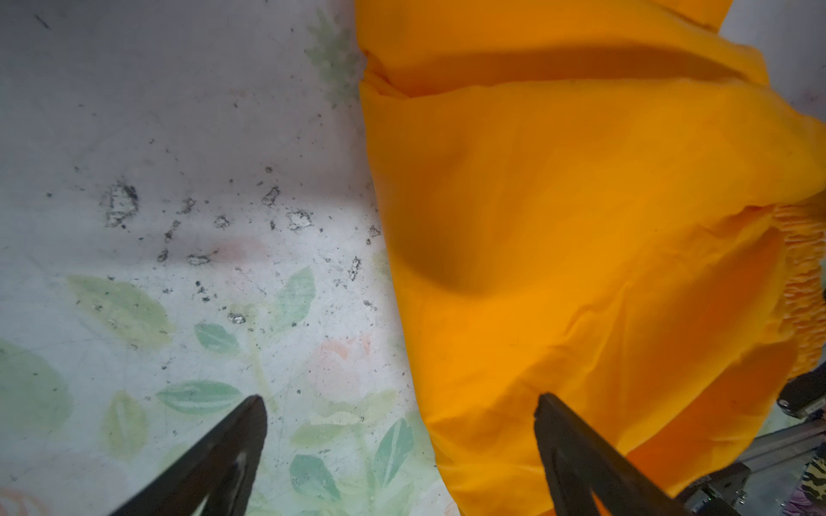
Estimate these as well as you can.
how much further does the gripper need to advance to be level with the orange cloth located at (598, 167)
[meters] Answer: I'd say 0.049 meters.
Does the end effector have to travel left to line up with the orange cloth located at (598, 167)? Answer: no
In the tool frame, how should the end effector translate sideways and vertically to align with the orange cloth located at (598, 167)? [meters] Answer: The gripper should go 0.075 meters to the right and 0.065 meters up.
